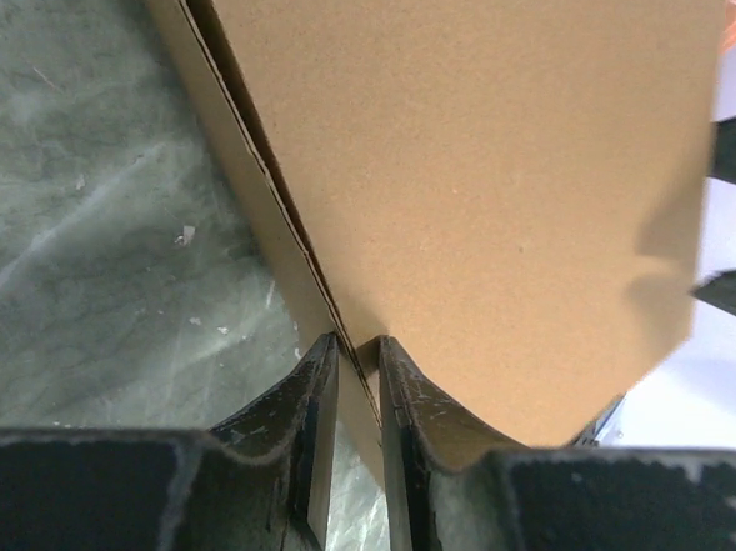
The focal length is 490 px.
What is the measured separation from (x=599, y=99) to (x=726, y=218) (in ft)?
1.968

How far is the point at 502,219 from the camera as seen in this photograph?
15.8 centimetres

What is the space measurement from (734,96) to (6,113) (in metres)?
0.737

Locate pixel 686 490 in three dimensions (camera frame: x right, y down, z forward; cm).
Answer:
(2.1, 1.4, 3.2)

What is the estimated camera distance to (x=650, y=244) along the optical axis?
211mm

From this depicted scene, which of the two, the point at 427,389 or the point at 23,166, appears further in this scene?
the point at 23,166

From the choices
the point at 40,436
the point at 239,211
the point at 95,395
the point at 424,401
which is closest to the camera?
the point at 40,436

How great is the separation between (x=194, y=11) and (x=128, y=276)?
0.257 feet

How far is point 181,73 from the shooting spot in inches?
5.63

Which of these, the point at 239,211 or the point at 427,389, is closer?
the point at 427,389

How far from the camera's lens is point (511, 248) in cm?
16.5

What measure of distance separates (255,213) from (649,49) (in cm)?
14.6

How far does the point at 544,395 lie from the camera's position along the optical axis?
0.668ft

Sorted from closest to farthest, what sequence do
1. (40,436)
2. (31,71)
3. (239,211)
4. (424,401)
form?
(40,436)
(424,401)
(31,71)
(239,211)

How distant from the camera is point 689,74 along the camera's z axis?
0.185m

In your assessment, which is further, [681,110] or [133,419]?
[681,110]

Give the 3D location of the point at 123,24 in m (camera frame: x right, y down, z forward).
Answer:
(-0.068, -0.069, 0.134)

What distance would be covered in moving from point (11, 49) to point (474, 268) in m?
0.137

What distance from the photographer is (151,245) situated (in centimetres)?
15.0

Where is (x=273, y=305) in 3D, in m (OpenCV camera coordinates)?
(-0.037, 0.012, 0.191)

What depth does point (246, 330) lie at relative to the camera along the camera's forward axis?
0.601 feet

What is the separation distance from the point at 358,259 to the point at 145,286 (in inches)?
2.73

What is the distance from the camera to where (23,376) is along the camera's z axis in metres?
0.129
